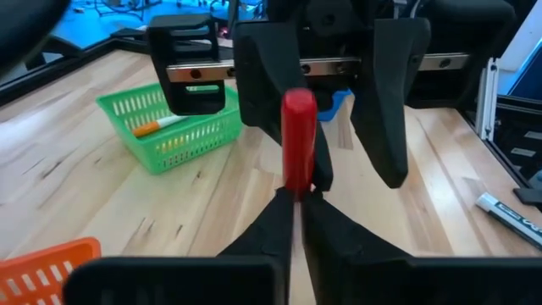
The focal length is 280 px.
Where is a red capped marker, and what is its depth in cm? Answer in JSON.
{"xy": [298, 140], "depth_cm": 8.4}
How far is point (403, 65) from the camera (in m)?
0.12
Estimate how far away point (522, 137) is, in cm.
55.4
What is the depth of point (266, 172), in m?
0.33
